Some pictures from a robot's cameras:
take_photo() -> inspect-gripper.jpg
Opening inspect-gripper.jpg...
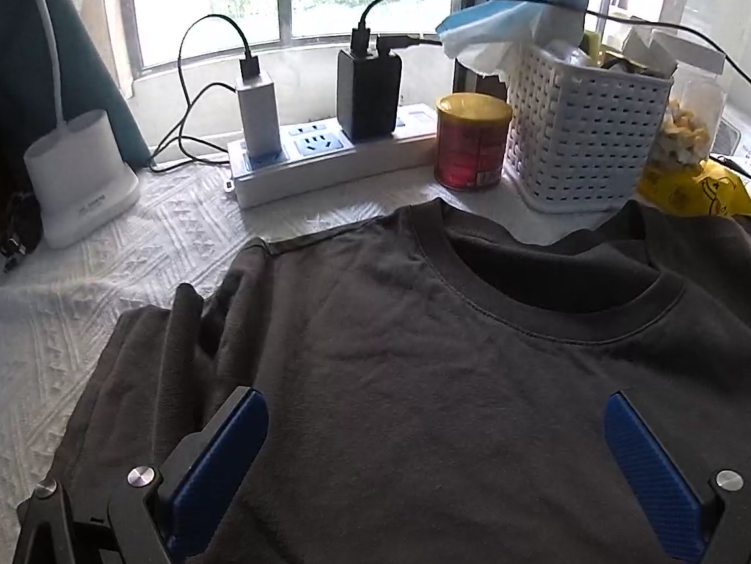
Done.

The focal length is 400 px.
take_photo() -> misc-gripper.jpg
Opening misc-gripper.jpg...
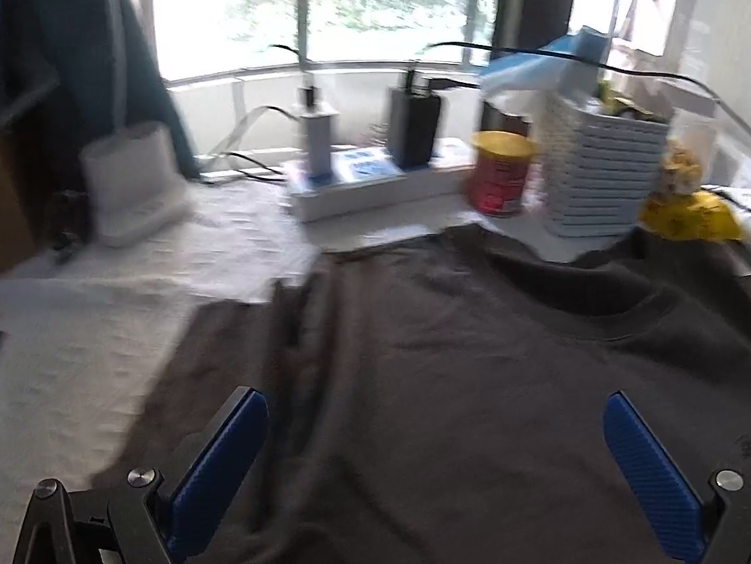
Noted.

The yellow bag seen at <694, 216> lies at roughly 31.4 cm from the camera.
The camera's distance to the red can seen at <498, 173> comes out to 32.0 cm.
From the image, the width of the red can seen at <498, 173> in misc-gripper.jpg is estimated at 4.6 cm.
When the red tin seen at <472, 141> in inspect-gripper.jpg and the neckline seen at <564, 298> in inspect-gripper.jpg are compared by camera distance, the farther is the red tin.
